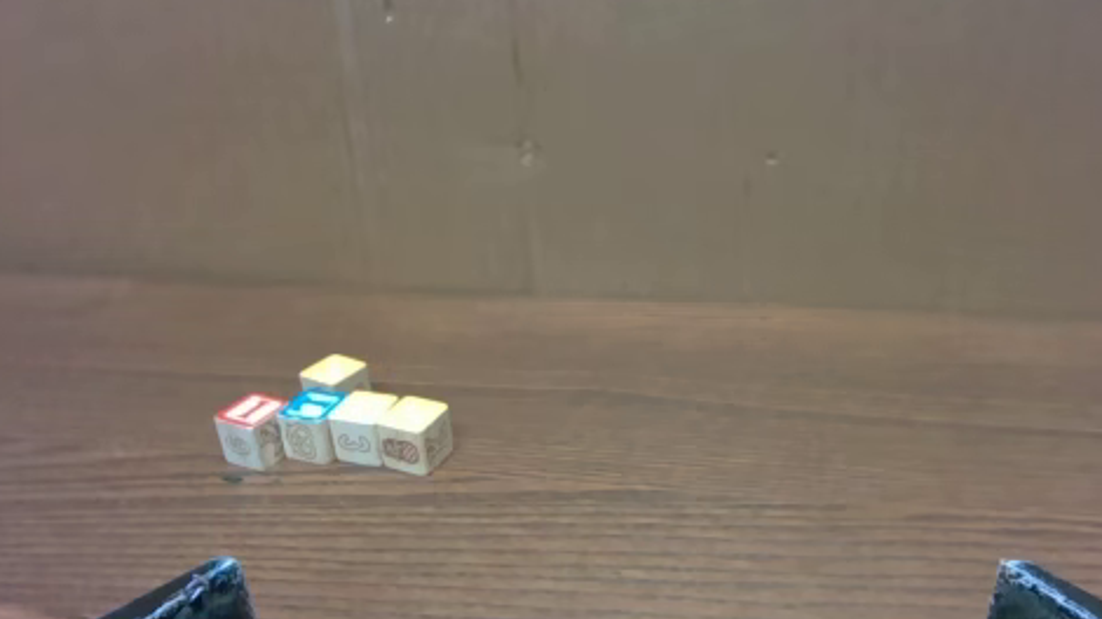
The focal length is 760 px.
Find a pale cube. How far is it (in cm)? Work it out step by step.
Position in the image: (305, 416)
Endpoints: (302, 461), (313, 389)
Apparent span = √((313 - 302)² + (461 - 389)²) = 73 px
Real span ≈ 4.1 cm
Distance from the camera = focal length · real span / apparent span = 760 · 4.1 / 73 = 42.7 cm
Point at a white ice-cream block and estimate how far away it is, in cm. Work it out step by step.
Position in the image: (242, 420)
Endpoints: (249, 395), (249, 467)
Apparent span = 467 - 395 = 72 px
Real span ≈ 4.1 cm
Distance from the camera = focal length · real span / apparent span = 760 · 4.1 / 72 = 43.3 cm
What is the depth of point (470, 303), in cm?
64.1
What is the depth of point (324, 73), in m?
0.61
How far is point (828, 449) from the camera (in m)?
0.44
